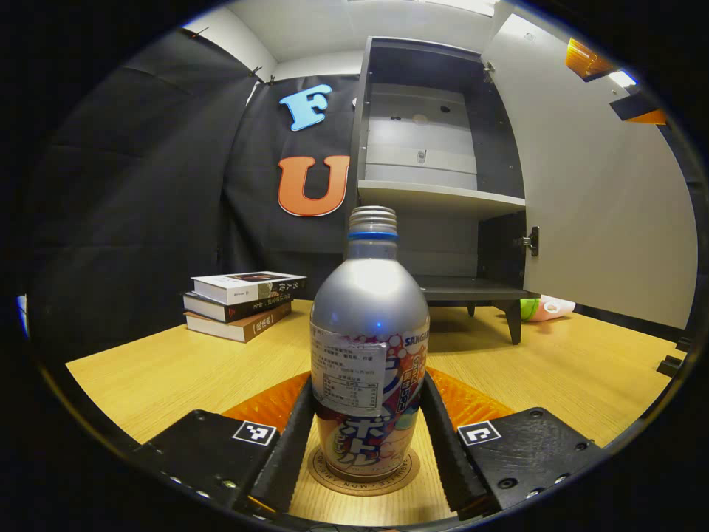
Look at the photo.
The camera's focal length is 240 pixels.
Q: How far off is pixel [509, 171] from whoever took this picture in cm?
A: ~41.5 cm
Q: How far off is the grey cabinet at [436, 196] from whoever took this picture in cm?
A: ~39.0 cm
Q: How far off is the silver bottle at [369, 325] from whoever took this picture in cm?
A: ~9.3 cm
Q: How far off is pixel [187, 177] from whoever took this picture in cm?
A: ~64.8 cm
Q: How far off is pixel [351, 244] from whoever took this picture in cm?
A: ~11.7 cm
Q: How far off is pixel [564, 193] from whoever took this picture in cm?
A: ~25.0 cm
Q: How far into the scene is pixel [374, 267], counting from the camera in cm?
A: ~10.9 cm
Q: Compute the depth of pixel [441, 242] in camera coordinates. In cm, please.
A: ~61.6 cm
